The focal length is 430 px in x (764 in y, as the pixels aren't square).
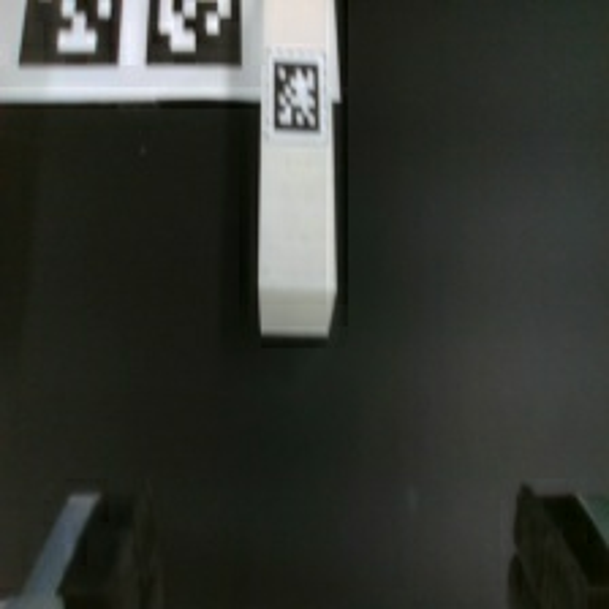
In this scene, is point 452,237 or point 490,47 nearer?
point 452,237

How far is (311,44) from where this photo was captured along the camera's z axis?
18.8 centimetres

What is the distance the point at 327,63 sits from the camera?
18.7cm

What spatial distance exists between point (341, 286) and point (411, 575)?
7.5cm

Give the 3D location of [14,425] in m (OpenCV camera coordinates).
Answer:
(-0.119, 0.029, 0.175)

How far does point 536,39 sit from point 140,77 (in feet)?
0.692

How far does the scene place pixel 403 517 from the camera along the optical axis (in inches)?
6.97

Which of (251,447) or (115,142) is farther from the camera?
(115,142)

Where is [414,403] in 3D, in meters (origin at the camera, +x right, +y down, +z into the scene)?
(0.046, 0.026, 0.188)

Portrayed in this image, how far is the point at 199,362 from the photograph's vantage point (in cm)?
18.5

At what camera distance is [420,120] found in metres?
0.219

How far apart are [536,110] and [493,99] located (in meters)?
0.023

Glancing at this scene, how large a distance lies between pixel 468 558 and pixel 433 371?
0.045 meters

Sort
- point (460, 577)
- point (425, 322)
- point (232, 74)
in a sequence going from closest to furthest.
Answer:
1. point (460, 577)
2. point (425, 322)
3. point (232, 74)

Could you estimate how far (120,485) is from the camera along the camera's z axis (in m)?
0.172

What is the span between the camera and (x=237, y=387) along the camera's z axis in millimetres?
184

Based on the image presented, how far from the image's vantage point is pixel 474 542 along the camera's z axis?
17.7 cm

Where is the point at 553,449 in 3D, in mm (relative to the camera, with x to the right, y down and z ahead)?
(106, 37, 187)

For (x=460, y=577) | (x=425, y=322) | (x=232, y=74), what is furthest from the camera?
(x=232, y=74)

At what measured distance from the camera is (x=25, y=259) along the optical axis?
0.621 ft

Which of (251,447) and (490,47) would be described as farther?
(490,47)

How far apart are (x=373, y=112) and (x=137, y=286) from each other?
12.3 centimetres

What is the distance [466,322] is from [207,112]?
0.445 feet
